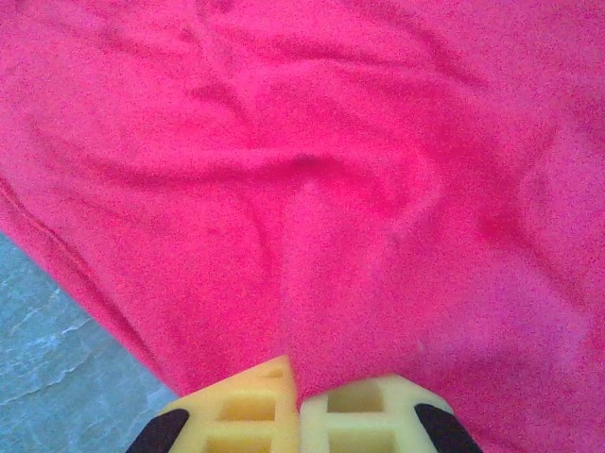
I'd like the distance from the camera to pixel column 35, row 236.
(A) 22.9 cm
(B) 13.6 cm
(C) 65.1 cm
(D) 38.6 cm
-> A
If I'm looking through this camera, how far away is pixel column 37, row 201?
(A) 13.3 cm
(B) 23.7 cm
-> B
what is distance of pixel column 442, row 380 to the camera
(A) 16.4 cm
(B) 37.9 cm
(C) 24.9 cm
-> A
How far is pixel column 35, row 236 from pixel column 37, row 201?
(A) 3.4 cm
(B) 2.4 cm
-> B
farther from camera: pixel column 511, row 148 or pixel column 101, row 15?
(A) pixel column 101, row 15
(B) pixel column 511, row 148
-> A
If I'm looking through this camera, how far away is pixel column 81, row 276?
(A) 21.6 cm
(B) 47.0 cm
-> A
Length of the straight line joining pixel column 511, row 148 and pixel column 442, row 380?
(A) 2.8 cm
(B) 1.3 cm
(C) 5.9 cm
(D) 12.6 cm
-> D
